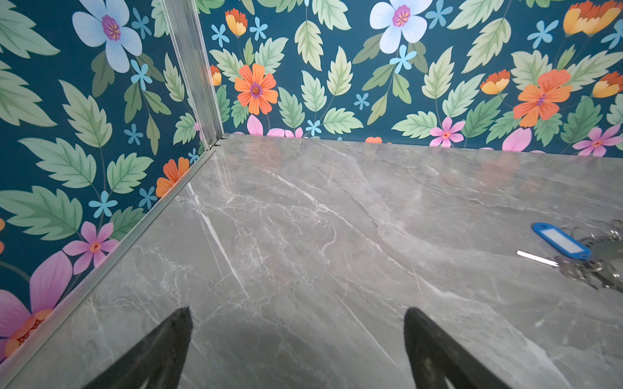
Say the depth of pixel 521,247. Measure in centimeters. Approximately 23 cm.
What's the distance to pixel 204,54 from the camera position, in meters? Approximately 0.41 m.
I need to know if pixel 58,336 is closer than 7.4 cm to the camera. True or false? False.
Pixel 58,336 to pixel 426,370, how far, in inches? Approximately 11 in.
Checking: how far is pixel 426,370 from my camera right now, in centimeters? Approximately 8 cm.
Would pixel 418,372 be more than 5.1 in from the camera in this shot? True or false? False.
